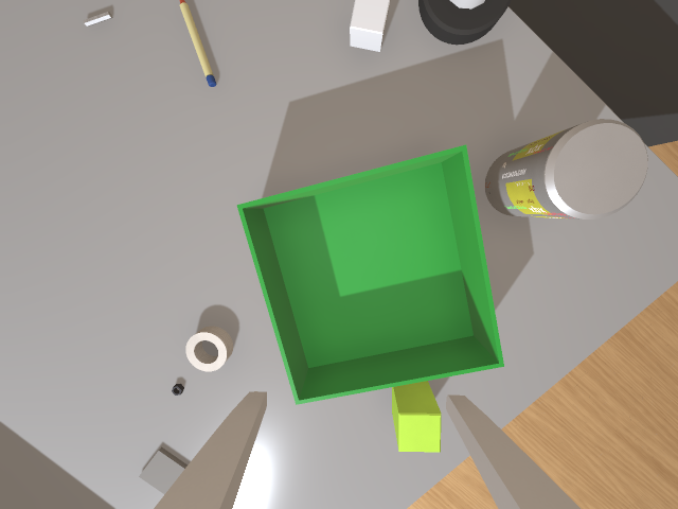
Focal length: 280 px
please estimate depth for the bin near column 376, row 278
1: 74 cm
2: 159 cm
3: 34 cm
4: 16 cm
3
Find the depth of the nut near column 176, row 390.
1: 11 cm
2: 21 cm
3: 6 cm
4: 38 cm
4
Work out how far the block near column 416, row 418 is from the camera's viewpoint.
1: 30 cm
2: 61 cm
1
